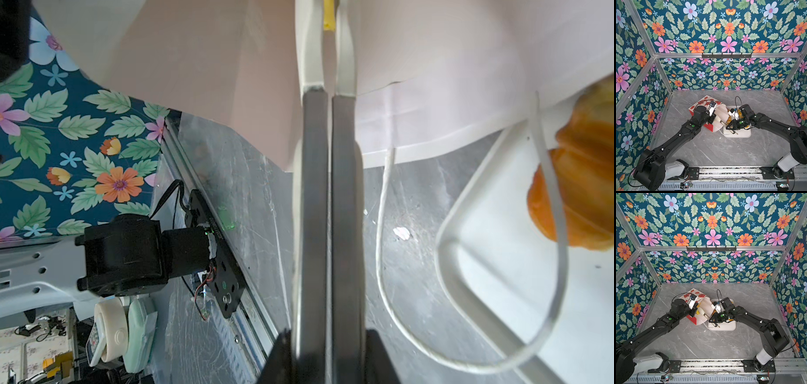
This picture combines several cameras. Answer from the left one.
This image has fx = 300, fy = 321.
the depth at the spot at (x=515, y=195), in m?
about 0.156 metres

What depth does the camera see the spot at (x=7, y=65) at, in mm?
about 102 millimetres

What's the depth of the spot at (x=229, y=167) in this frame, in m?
about 0.431 metres

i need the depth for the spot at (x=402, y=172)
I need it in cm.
about 21.2 centimetres

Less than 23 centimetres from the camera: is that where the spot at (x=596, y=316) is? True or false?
true

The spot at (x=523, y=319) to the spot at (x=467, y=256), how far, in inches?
about 1.6 inches

